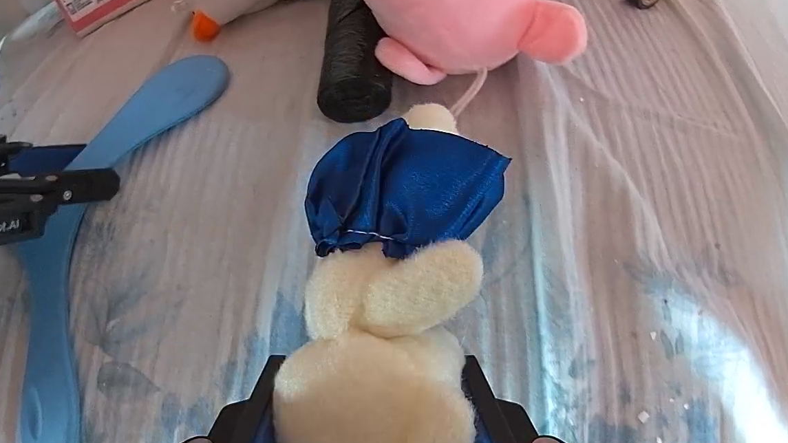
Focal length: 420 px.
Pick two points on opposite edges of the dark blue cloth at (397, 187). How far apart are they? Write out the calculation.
Physical span ~ 5.2 cm
Endpoints: (308, 187), (503, 189)
Apparent span = sqrt((503 - 308)**2 + (189 - 187)**2) = 195 px
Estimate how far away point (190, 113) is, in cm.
22.5
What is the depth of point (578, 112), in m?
0.191
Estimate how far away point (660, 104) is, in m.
0.190
